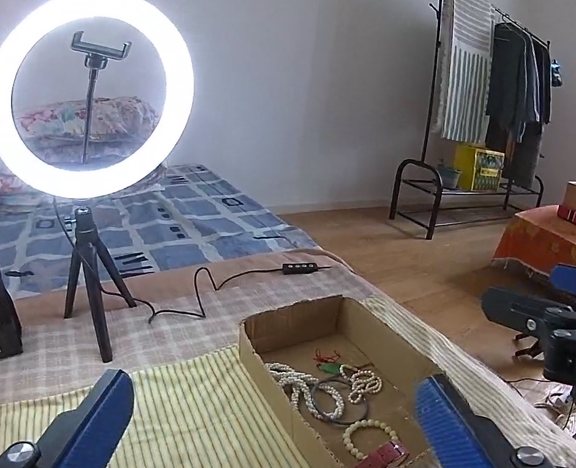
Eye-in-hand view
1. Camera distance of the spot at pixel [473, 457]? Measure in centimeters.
Looks like 6.9 cm.
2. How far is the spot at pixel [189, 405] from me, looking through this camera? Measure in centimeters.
About 38.6 cm.
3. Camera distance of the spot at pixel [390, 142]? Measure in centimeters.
Roughly 225.9 cm from the viewpoint.
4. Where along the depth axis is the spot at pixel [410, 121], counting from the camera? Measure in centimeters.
226.5 cm from the camera.
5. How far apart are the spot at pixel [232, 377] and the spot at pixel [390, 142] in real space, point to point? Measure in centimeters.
Roughly 209.3 cm.
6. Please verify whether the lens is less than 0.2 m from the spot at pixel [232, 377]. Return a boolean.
false
